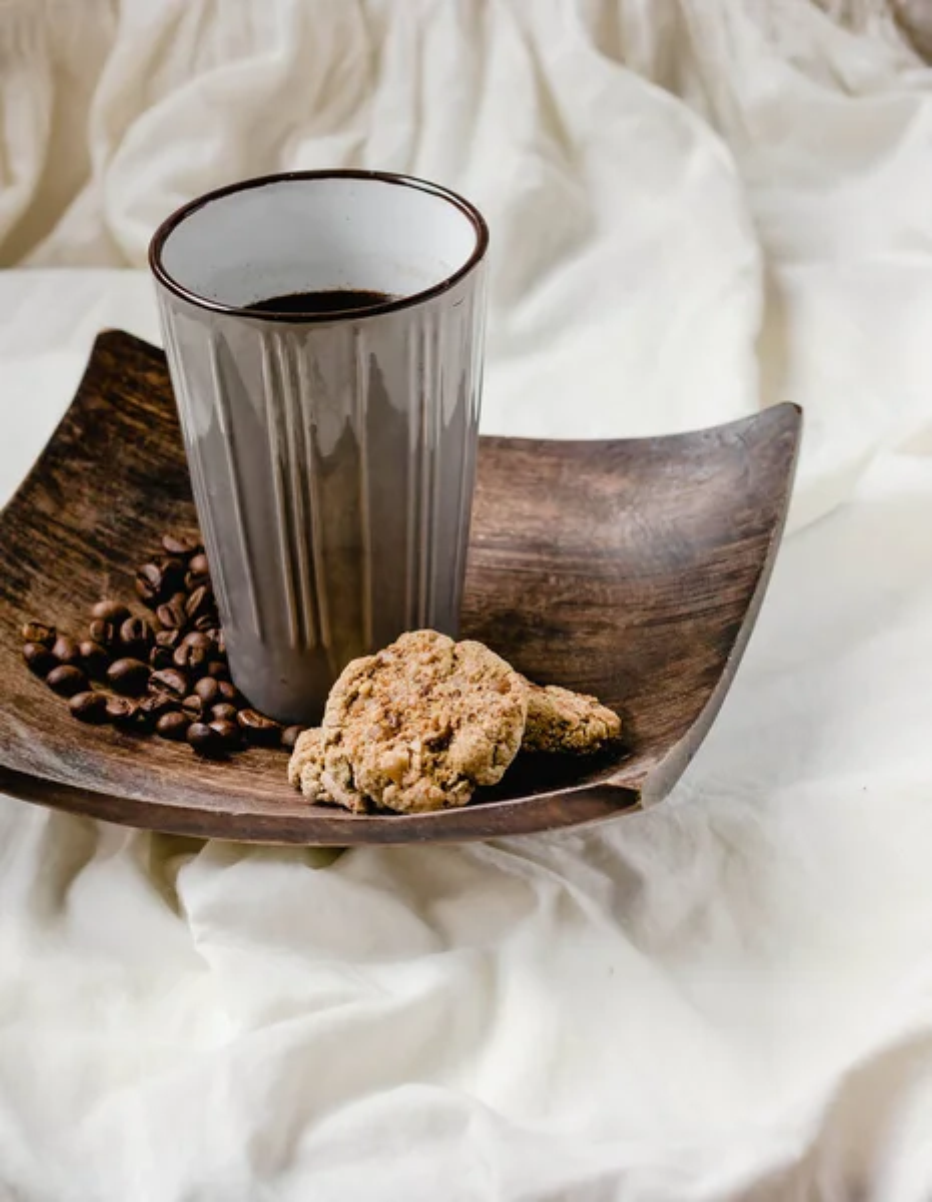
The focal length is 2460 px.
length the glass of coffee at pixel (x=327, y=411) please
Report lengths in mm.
136 mm

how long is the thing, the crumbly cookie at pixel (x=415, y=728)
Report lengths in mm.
60 mm

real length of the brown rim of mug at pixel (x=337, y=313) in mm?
83 mm

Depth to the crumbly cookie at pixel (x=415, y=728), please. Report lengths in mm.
595 mm

